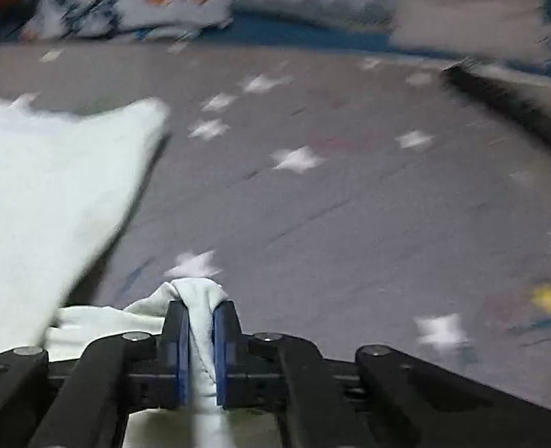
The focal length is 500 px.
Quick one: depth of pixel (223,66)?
About 45.5 centimetres

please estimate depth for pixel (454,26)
About 147.5 centimetres

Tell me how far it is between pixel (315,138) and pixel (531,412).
About 30.4 centimetres

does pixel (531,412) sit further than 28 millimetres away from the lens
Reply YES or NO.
YES

